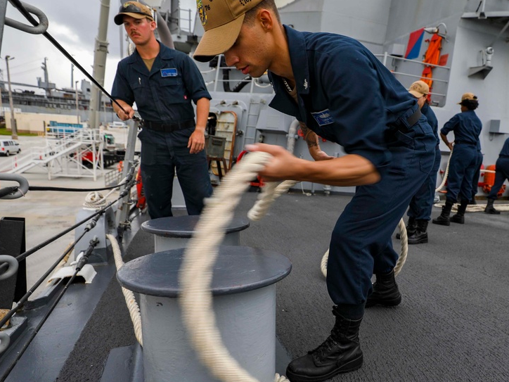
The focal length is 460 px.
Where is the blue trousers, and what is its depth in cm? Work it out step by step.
Position in the image: (377, 221)
Opposite edges: (336, 304), (424, 122)
Size in pixels = √((424 - 336)² + (304 - 122)²) = 202 px
Physical size ≈ 68.5 cm
Distance from the camera = focal length · physical size / size in pixels = 460 · 68.5 / 202 = 156.0 cm
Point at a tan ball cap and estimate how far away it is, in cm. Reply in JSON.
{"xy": [226, 7], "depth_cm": 118.3}
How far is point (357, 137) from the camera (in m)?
1.19
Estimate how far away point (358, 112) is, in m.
1.20
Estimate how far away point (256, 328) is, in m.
1.04
